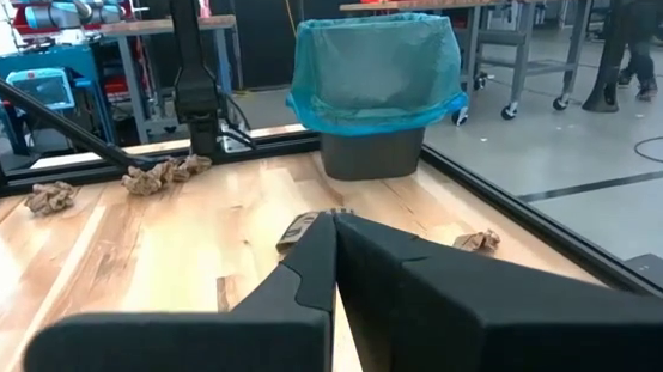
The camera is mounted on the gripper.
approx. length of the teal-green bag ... 238 millimetres
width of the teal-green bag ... 156 millimetres
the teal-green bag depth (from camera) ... 526 millimetres
